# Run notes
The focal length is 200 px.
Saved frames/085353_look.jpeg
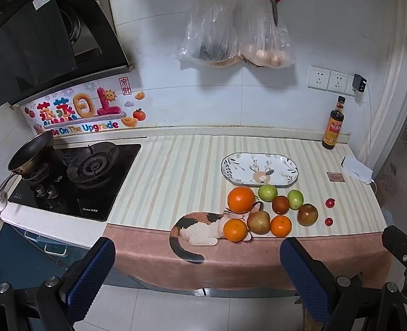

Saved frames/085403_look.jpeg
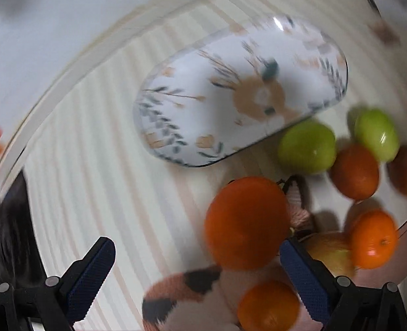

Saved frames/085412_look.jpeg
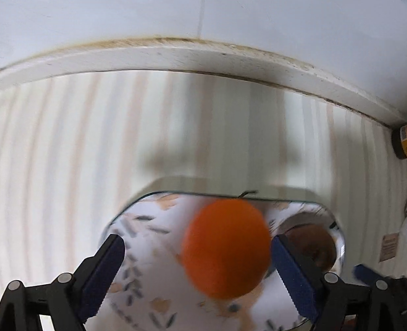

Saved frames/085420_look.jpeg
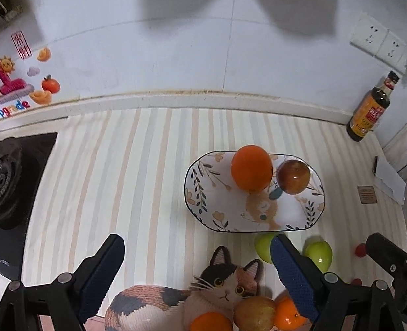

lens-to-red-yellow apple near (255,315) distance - 225 mm
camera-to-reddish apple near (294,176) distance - 340 mm
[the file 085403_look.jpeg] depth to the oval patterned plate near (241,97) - 259 mm
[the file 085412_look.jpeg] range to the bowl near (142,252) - 185 mm
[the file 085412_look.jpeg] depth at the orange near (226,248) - 130 mm
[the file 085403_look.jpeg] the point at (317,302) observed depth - 62 mm
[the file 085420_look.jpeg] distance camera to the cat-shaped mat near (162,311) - 265 mm
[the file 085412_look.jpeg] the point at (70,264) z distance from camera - 180 mm
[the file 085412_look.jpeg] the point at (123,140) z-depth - 212 mm
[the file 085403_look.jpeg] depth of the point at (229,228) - 179 mm
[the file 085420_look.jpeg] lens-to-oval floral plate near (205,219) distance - 331 mm
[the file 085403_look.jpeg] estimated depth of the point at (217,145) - 257 mm
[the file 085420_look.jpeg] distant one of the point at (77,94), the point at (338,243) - The point at (77,94)
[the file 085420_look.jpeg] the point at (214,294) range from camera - 286 mm
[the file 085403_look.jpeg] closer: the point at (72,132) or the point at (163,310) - The point at (163,310)
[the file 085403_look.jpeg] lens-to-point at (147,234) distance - 271 mm
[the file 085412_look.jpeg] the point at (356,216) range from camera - 231 mm
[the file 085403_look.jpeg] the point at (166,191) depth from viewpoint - 274 mm
